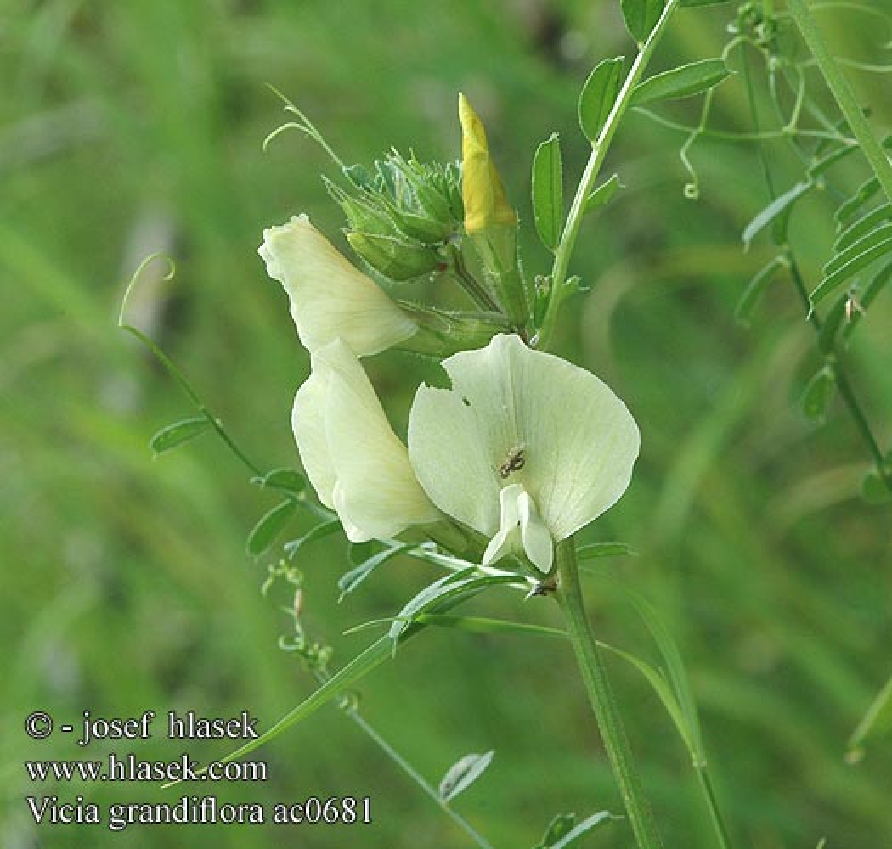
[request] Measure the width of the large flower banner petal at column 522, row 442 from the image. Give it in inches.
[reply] 0.9
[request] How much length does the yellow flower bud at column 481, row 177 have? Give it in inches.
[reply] 0.5
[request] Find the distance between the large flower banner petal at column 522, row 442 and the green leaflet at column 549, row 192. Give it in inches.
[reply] 1.0
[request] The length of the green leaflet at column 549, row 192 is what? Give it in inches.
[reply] 0.5
